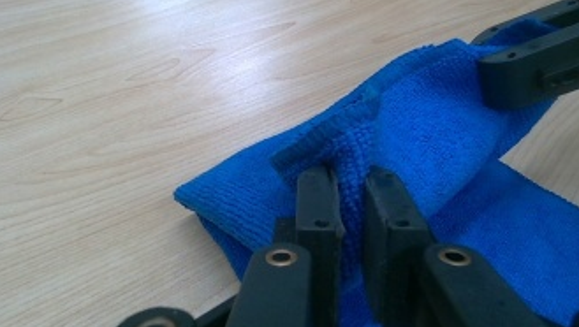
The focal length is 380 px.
Relative to point <168, 196>, how far back does point <412, 9> sit?
147mm
I want to know how far point <168, 196> is from point <557, 72>.
168mm
Let me know the depth of point <113, 111>.
221mm
Which sits closer to the camera, point <102, 37> or point <557, 72>, in this frame?
Point <557, 72>
